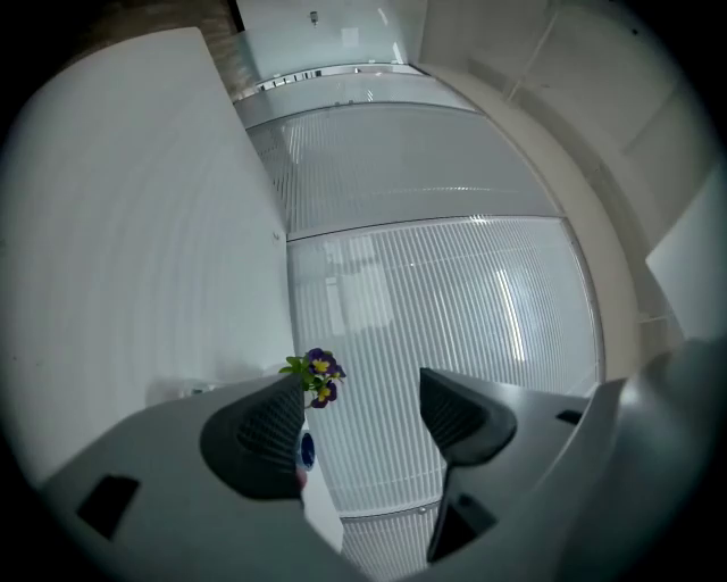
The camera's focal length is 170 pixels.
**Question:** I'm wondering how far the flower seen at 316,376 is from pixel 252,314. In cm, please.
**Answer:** about 17.3 centimeters

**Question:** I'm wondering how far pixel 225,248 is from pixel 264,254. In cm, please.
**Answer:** about 14.0 centimeters

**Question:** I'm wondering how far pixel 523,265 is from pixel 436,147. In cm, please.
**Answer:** about 68.7 centimeters

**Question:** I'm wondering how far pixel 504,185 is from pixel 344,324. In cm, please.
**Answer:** about 99.0 centimeters

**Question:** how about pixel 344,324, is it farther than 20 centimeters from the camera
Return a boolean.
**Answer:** true

